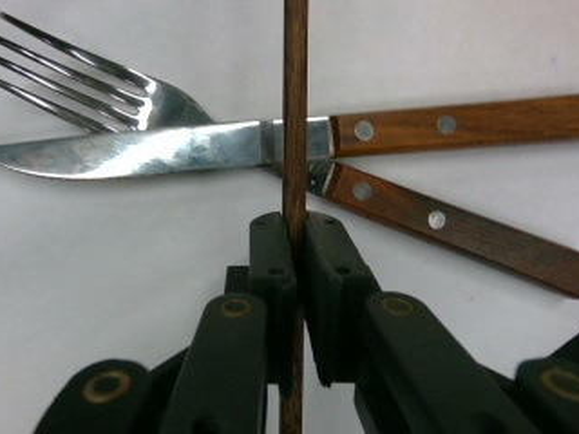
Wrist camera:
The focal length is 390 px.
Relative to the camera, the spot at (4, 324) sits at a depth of 120 millimetres.
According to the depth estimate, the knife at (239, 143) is 125 millimetres from the camera.
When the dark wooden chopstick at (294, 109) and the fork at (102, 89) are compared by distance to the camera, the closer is the dark wooden chopstick.
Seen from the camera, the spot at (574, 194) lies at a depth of 151 millimetres.
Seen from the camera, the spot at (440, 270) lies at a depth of 144 millimetres.
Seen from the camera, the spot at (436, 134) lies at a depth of 130 millimetres.
